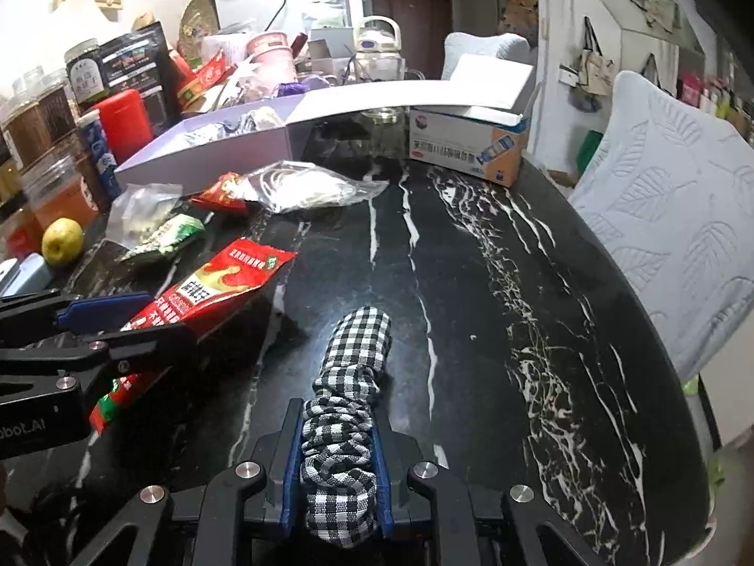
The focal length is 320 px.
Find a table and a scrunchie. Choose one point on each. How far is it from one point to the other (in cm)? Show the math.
Table: at (473, 292), depth ≈ 17.9 cm
Scrunchie: at (343, 421), depth ≈ 9.7 cm
Offset in the image plane ≈ 9.4 cm
Depth offset = 17.9 − 9.7 = 8.2 cm
Straight-line distance = √(offset in the image plane² + depth offset²) = √(9.4² + 8.2²) = 12.5 cm
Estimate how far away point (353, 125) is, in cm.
42.4
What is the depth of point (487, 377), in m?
0.14
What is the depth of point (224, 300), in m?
0.14
